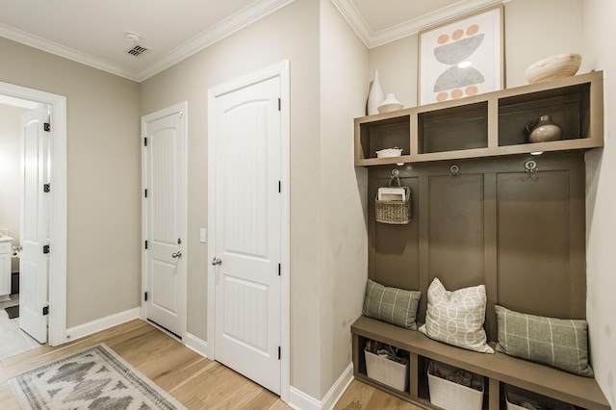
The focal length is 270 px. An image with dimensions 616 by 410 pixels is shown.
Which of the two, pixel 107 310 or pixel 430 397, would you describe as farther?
pixel 107 310

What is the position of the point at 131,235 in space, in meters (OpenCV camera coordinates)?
(-2.05, 0.35, 3.15)

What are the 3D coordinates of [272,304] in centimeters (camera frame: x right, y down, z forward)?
(-25, 71, 195)

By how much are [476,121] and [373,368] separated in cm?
197

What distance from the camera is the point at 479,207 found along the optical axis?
196cm

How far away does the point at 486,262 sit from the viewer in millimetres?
1919

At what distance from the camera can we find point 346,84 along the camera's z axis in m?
2.05

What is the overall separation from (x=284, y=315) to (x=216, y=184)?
3.94 ft

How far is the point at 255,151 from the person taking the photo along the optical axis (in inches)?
80.3

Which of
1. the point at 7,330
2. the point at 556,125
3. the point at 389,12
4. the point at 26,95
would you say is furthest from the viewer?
the point at 7,330

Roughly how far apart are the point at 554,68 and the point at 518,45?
46cm

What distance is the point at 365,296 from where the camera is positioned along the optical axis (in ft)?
7.65

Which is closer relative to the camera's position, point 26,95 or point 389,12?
point 389,12

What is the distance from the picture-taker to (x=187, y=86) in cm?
258

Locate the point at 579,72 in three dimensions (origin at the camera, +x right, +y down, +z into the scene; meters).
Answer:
(1.67, -0.81, 1.67)

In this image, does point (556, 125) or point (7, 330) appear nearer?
point (556, 125)

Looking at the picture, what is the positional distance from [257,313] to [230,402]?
1.96ft

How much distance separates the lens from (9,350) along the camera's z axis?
248cm

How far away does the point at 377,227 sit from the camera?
2.39 meters

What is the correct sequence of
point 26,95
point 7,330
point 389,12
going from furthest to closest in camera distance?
point 7,330 → point 26,95 → point 389,12

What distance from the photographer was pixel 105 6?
201cm

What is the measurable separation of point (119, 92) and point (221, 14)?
1.73 meters

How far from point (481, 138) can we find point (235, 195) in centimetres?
188
